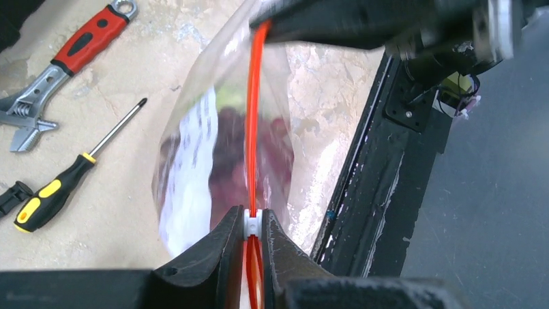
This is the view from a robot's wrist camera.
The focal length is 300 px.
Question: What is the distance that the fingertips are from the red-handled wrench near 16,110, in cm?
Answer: 35.7

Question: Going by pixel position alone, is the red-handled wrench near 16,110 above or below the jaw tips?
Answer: above

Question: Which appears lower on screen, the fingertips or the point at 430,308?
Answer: the point at 430,308

